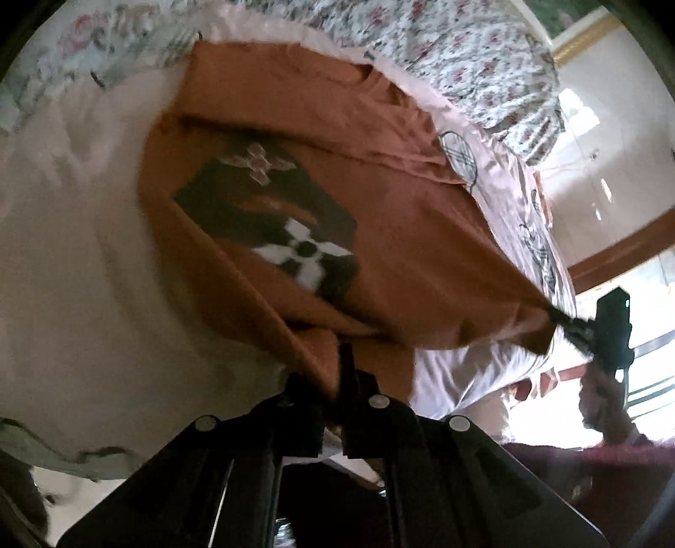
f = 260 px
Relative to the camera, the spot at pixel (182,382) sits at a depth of 5.5 inches.
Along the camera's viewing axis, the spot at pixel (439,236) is 12.0 inches out.
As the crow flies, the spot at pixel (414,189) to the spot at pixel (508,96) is 26.2 inches.
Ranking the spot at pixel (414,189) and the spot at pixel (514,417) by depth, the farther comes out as the spot at pixel (514,417).
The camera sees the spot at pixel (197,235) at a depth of 5.9 inches.
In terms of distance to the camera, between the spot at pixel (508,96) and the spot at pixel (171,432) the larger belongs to the spot at pixel (508,96).
